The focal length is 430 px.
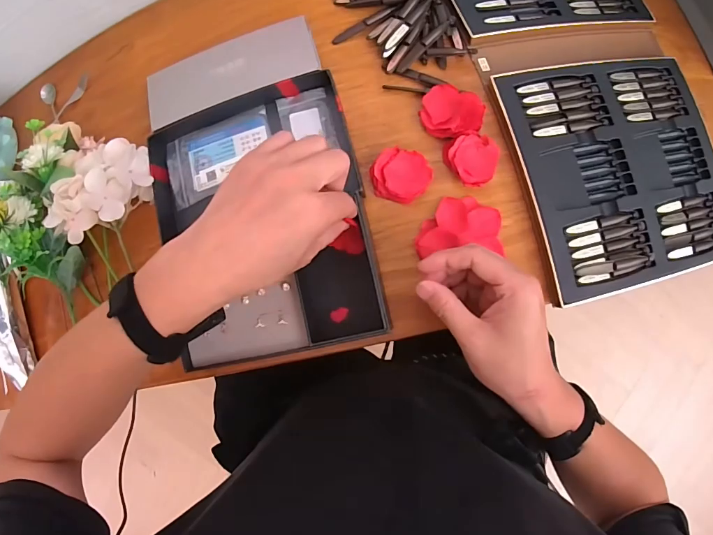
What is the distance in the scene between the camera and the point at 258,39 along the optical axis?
39.0 cm

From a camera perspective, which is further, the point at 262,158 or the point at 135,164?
the point at 135,164

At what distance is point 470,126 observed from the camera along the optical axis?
0.38 meters

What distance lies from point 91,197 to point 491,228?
373 millimetres

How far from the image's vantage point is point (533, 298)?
296 mm

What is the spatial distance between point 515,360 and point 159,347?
0.859ft

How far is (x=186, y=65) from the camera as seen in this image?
0.40 metres

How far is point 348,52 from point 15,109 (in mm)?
500

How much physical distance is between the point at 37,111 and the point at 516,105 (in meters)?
0.61

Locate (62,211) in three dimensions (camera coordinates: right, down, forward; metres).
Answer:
(-0.281, -0.061, 0.345)

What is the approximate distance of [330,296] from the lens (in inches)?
15.94

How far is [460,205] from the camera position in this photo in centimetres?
38.5

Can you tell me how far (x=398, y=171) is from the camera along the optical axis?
15.21 inches

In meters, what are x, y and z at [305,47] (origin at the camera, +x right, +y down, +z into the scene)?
(-0.045, -0.216, 0.381)

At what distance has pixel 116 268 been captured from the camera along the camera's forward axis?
0.43 m

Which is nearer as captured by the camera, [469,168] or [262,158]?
[262,158]

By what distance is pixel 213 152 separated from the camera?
419 mm

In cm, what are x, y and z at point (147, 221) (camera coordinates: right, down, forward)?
(-21.9, -5.2, 41.7)

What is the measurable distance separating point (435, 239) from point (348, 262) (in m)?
0.09

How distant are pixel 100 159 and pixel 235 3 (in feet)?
0.82
